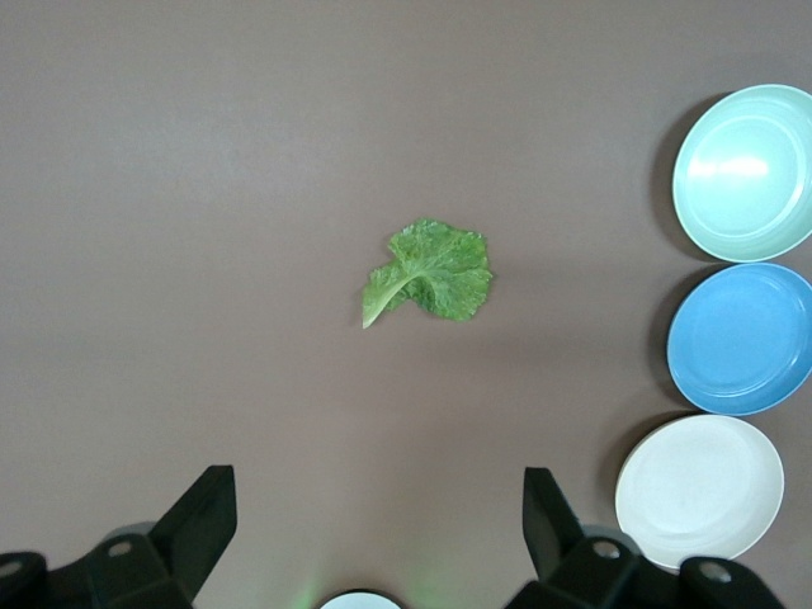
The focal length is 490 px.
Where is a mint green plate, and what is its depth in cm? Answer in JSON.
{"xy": [742, 170], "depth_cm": 57.8}
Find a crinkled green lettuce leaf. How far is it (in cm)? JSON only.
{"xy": [438, 269], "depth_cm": 58.6}
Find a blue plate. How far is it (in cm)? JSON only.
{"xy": [740, 345], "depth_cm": 62.7}
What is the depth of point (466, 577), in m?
0.698
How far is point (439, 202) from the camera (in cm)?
58.5
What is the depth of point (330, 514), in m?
0.669
